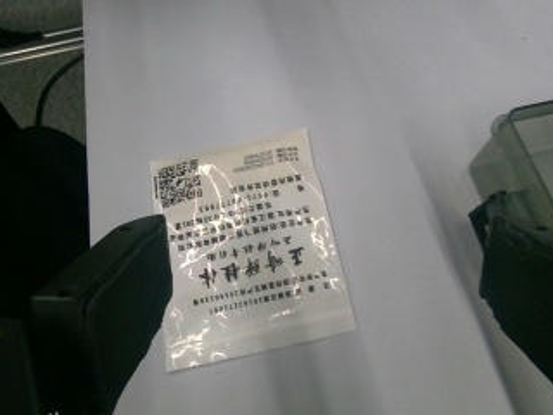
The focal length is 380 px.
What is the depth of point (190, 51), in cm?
20.6
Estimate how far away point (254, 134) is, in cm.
18.6
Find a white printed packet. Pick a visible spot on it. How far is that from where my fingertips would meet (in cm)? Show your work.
Where the fingertips would meet: at (321, 229), depth ≈ 11.2 cm
White printed packet: at (260, 300), depth ≈ 15.7 cm
Forward = object depth - fingertip depth = 15.7 - 11.2 = 4.5 cm
Right of the fingertips ≈ -2.2 cm
Down from the fingertips ≈ 3.2 cm
Distance = sqrt(forward^2 + right^2 + down^2) = sqrt(4.5^2 + (-2.2)^2 + 3.2^2) = 5.9 cm
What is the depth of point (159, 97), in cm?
19.6
